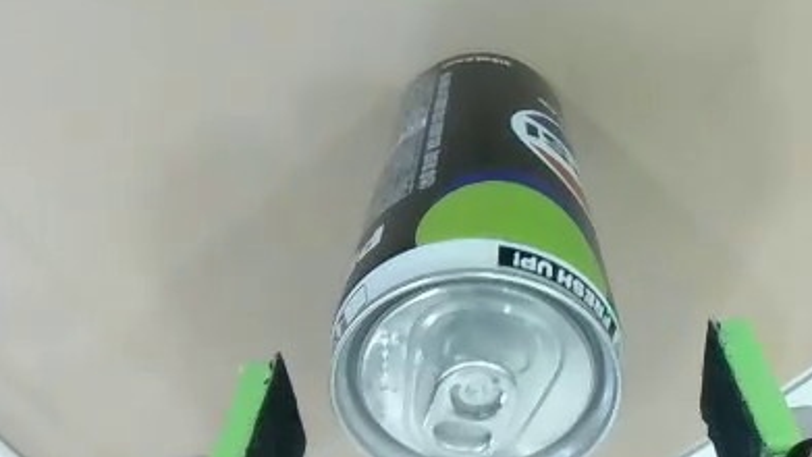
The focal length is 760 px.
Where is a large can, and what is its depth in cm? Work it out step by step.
Position in the image: (474, 381)
Edge pixels: (352, 273), (603, 273)
Size in pixels = 603 - 352 = 251 px
Actual size: about 4.7 cm
Distance from the camera = focal length * actual size / size in pixels = 760 * 4.7 / 251 = 14.2 cm
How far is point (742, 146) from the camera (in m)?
0.259
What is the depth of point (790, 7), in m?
0.240
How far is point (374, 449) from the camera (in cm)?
13.4
